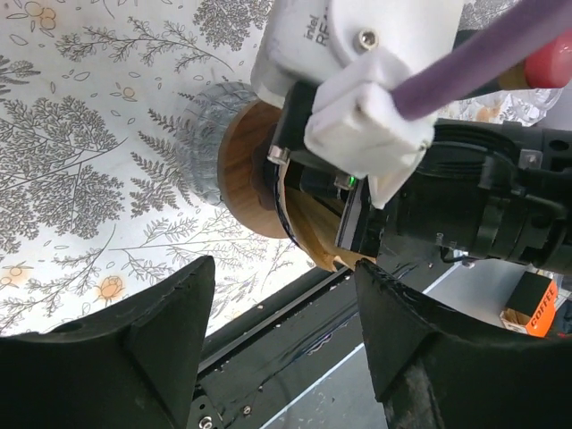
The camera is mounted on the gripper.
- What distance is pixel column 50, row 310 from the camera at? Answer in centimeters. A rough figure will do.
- Approx. 27cm
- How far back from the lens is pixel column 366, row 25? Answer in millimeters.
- Approx. 77mm
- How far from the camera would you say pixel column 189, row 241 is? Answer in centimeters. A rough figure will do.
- Approx. 33cm
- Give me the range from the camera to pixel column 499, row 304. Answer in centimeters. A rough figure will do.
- Approx. 77cm
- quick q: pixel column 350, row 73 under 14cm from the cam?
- Yes
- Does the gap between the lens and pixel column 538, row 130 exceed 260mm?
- No
